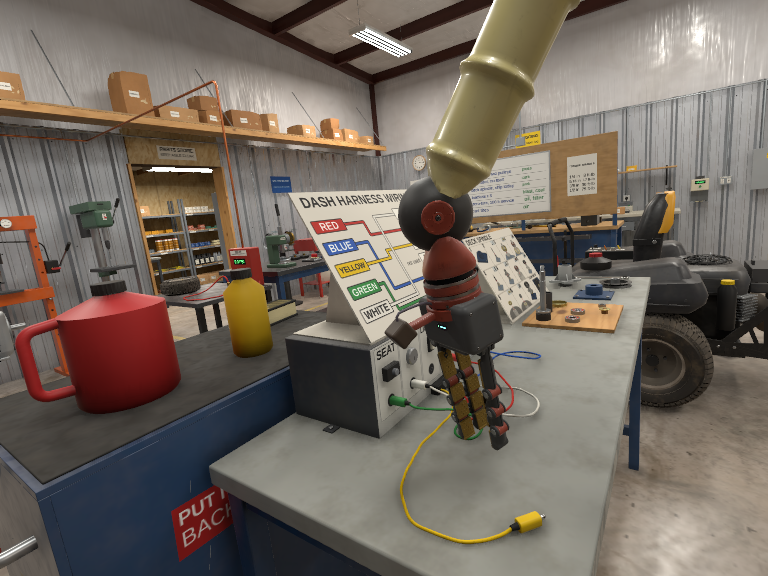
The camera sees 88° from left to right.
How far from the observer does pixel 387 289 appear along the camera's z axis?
763 millimetres

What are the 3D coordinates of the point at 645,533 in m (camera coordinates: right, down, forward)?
(0.964, 0.905, 1.476)

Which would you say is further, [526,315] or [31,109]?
[31,109]

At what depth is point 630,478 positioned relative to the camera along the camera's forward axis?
1.762 m

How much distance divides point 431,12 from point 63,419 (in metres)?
7.257

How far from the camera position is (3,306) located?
384.0cm

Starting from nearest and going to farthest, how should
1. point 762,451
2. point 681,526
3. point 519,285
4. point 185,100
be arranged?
point 519,285 < point 681,526 < point 762,451 < point 185,100

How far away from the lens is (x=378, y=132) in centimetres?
865.9

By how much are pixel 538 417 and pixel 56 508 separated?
713 mm

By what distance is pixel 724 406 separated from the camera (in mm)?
2240

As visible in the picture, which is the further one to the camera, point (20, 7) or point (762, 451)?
point (20, 7)

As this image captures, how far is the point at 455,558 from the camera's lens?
0.435 metres

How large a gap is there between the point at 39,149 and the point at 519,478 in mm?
5319

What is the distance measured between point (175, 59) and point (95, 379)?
589.0 cm

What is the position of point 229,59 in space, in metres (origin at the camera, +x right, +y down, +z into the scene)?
(-2.238, -3.309, 5.798)

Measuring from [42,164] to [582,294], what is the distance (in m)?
5.089

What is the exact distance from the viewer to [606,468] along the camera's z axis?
21.71 inches

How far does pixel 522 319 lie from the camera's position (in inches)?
49.72

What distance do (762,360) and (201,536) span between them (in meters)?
3.564

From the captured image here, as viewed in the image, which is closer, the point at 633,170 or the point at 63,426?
the point at 63,426

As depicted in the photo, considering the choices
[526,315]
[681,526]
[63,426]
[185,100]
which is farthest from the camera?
[185,100]

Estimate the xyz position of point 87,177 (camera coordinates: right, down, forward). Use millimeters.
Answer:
(-3221, -1201, 4349)

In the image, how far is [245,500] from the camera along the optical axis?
0.605m
